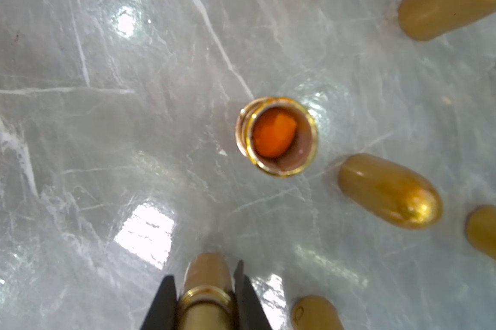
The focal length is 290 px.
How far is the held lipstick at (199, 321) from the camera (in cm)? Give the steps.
Real span ≈ 1.5 cm
Edge pixels: (176, 321), (236, 321)
Span in pixels = 236 - 176 = 60 px
Distance = focal length × real span / span in pixels = 290 × 1.5 / 60 = 7.2 cm
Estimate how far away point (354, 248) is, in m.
0.120
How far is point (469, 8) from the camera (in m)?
0.088
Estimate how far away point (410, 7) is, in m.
0.108
